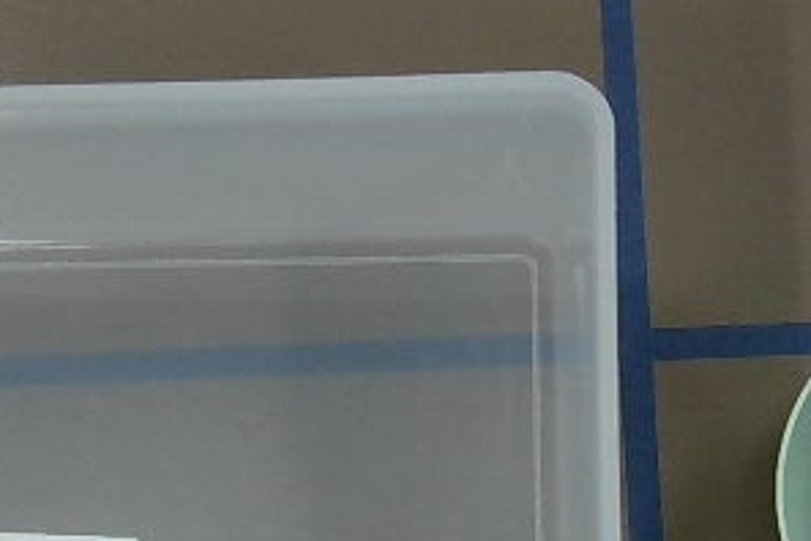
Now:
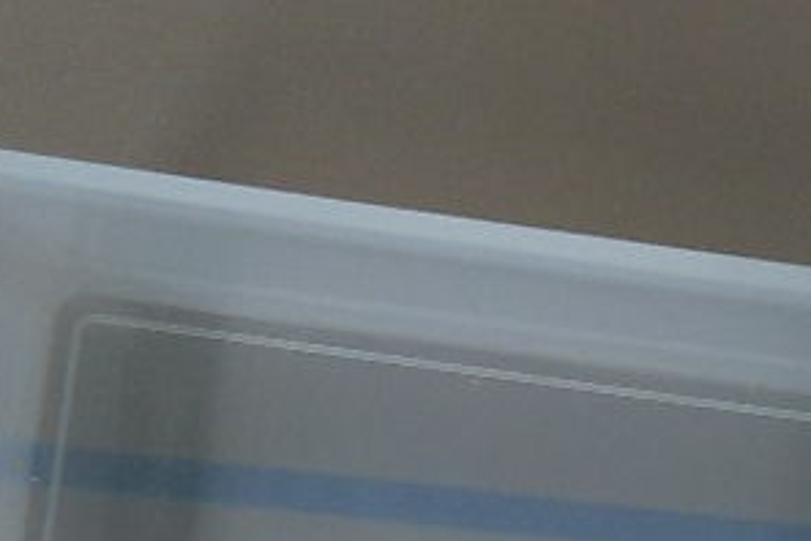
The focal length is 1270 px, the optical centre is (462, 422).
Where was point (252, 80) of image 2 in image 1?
out of view
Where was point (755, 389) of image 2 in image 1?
[145, 250]
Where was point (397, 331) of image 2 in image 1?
out of view
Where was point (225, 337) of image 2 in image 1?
out of view
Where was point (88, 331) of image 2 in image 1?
out of view
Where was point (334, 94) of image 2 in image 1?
out of view
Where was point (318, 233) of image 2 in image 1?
out of view
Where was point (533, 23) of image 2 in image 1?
out of view
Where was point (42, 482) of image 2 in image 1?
out of view
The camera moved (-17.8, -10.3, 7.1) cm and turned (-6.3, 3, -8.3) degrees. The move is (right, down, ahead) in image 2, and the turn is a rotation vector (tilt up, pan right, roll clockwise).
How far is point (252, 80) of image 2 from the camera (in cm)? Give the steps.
In image 1: out of view, so can't triangulate
Depth ~ 31.2 cm
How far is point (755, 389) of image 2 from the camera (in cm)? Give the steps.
In image 1: (145, 250)
Lens distortion: small
With the camera's turn undone = (145, 250) rotated by (6.3, -3, 8.3) degrees = (105, 51)
Disparity in x = 105 - 755 = -650 px
Pixels from centre = 105 - 462 = -357 px
Depth = (focal length * move right - pixels from centre * move ahead) / disparity = (1270 * (-17.8) - (-357) * 7.1) / (-650) = (-22606 - (-2534.7)) / (-650) = -20071.3 / (-650) = 30.9 cm
